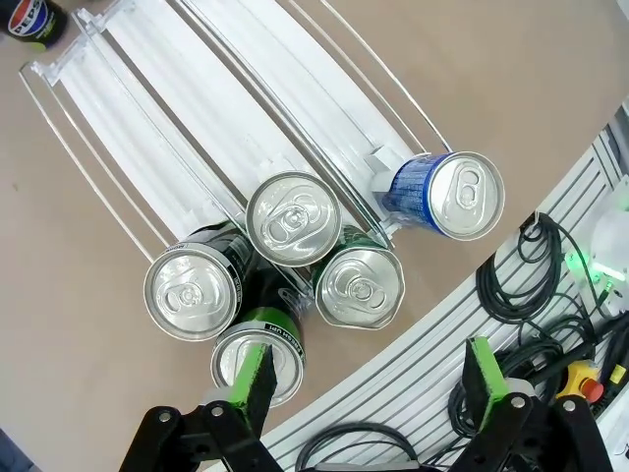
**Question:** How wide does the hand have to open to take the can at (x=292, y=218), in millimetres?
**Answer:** 49 mm

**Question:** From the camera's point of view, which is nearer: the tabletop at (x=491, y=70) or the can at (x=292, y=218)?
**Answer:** the can

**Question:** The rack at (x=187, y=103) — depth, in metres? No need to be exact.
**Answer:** 0.29 m

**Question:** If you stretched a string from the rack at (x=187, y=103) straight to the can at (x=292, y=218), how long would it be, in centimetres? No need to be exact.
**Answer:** 19 cm

